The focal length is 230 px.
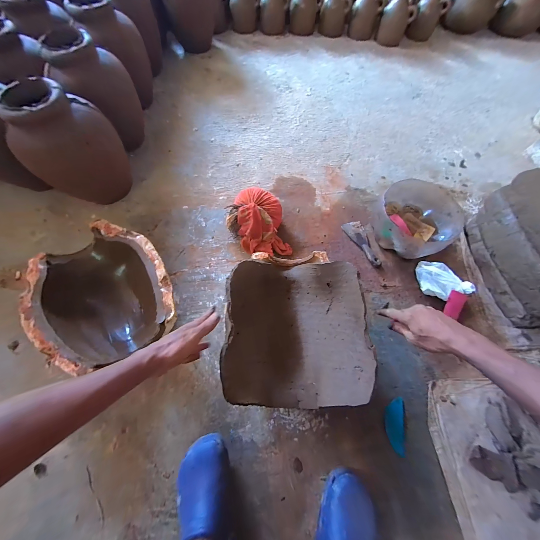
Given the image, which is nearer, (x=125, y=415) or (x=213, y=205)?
(x=125, y=415)

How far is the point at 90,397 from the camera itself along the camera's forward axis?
0.269 m

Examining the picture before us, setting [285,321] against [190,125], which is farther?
[190,125]

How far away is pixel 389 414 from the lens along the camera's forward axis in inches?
22.21

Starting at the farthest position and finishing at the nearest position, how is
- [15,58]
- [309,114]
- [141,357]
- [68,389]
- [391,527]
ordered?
[309,114] → [15,58] → [391,527] → [141,357] → [68,389]

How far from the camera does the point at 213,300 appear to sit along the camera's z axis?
0.683 m

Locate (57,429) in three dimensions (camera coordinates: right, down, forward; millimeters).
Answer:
(-220, 165, 237)

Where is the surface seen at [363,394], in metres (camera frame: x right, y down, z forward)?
(0.175, 0.234, 0.431)

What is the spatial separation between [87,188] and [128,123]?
309 mm

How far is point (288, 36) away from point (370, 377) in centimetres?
175.9

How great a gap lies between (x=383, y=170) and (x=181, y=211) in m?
0.793

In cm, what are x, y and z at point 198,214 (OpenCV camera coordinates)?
(-24.7, -19.4, 79.6)

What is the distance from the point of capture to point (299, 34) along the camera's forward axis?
1.320 metres

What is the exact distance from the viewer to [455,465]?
526mm

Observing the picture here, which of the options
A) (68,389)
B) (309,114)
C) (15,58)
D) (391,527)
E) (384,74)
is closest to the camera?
(68,389)

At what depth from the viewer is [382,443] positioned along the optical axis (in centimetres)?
54.5

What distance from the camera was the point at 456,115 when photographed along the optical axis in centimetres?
104.8

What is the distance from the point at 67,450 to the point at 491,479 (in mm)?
957

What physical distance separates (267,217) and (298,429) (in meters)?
0.562

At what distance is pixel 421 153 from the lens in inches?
38.05

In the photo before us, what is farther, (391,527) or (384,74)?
(384,74)

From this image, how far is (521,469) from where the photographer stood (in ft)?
1.600

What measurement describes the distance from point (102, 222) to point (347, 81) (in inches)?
50.62
